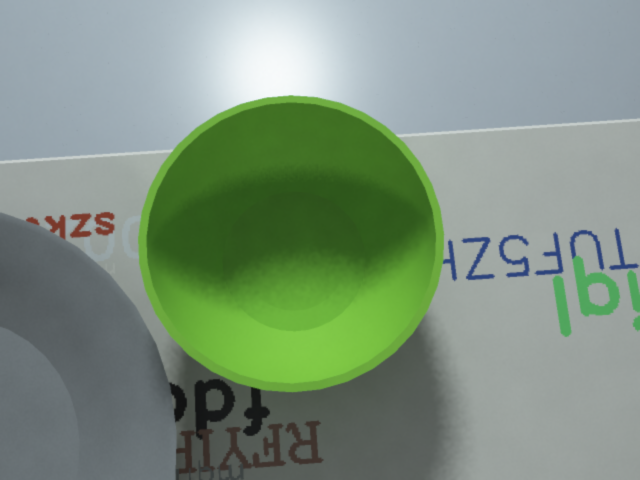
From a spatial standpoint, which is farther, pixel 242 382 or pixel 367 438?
pixel 367 438

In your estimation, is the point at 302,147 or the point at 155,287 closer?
the point at 155,287

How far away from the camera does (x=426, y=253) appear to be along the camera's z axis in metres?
0.28

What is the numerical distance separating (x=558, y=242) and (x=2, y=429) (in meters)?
0.24

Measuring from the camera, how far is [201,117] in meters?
1.29

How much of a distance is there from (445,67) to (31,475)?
3.794 feet

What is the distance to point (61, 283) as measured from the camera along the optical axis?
0.29 metres

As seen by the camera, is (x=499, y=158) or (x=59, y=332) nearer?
(x=59, y=332)

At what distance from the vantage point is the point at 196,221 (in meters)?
0.30

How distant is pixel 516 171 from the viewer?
32.0 cm

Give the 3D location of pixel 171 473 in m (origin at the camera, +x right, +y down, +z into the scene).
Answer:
(-0.054, 0.084, 0.264)

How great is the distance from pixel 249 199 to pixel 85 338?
0.09 meters

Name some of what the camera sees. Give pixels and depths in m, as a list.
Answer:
- bowl (291, 243): 0.307 m

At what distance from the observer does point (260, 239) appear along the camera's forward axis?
0.31 metres

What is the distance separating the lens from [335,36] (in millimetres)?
1328

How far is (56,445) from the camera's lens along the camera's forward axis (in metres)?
0.29

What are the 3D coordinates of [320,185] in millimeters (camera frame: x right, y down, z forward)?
(0, -23, 309)

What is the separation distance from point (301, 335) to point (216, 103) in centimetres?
105.2
